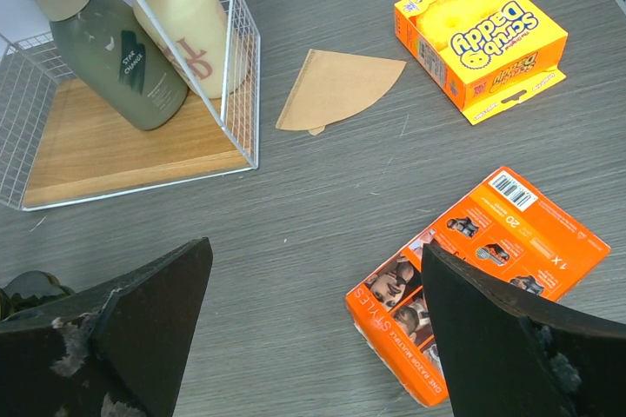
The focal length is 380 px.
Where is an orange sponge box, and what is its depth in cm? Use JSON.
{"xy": [486, 43], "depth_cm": 34.6}
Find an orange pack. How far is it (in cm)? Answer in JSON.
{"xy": [504, 229], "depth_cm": 29.3}
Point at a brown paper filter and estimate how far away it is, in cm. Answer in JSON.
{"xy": [342, 82], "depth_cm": 41.9}
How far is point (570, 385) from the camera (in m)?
0.062
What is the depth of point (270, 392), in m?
0.309
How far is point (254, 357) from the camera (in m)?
0.323
